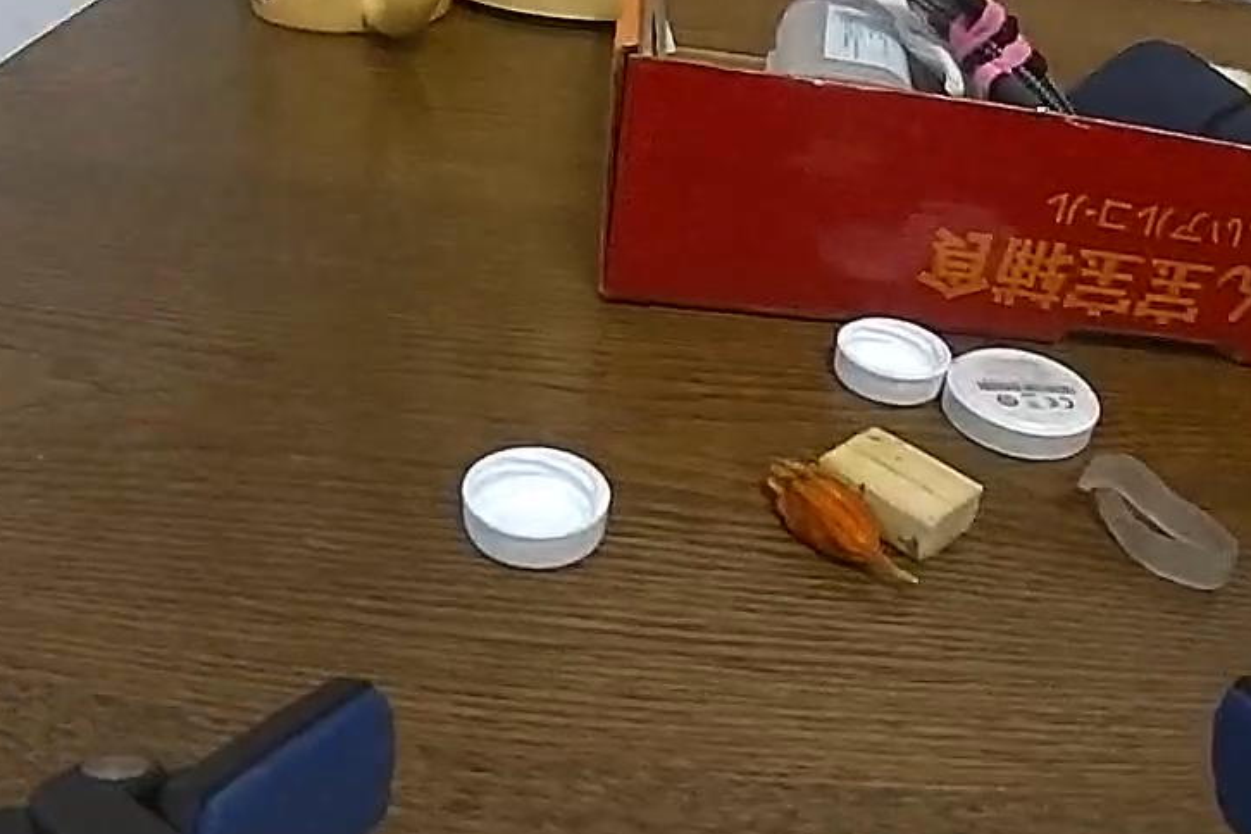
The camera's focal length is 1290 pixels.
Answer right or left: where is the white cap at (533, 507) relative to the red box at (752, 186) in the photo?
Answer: Left.
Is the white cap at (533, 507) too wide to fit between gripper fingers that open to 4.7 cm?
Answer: No.
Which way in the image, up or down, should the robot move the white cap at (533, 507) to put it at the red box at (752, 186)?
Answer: Up.
